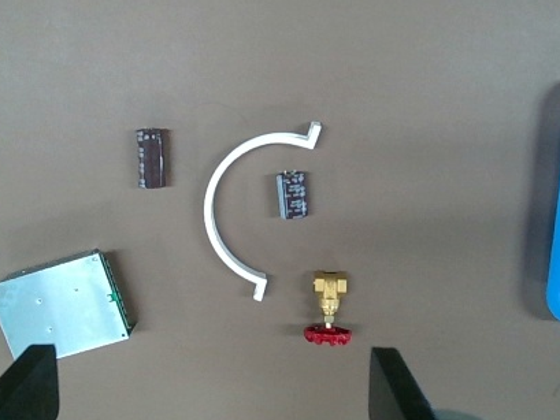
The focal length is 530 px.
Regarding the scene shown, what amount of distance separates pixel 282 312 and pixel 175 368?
0.457 feet

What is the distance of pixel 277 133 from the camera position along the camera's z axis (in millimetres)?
565

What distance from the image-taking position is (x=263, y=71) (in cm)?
55.0

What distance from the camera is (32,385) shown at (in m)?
0.13

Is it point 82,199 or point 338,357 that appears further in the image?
point 338,357

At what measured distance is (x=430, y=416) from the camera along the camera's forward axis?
0.12 metres

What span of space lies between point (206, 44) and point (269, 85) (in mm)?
79

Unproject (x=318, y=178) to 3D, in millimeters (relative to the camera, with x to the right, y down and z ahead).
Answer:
(40, -35, 575)

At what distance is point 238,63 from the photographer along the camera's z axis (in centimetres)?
54.7

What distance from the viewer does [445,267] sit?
0.60m

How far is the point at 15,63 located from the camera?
53.6 centimetres

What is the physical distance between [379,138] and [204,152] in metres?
0.19

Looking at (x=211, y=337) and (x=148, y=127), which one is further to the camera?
(x=211, y=337)

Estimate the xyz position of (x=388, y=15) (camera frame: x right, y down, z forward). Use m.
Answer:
(0.111, -0.201, 0.543)

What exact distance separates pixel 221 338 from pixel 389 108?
1.032 feet

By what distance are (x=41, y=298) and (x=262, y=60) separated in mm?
342

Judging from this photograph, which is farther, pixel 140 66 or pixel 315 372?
pixel 315 372

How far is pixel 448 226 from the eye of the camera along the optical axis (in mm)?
590

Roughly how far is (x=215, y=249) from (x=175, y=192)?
76 mm

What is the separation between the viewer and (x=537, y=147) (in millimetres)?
576

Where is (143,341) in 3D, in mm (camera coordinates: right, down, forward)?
(-156, 149, 605)
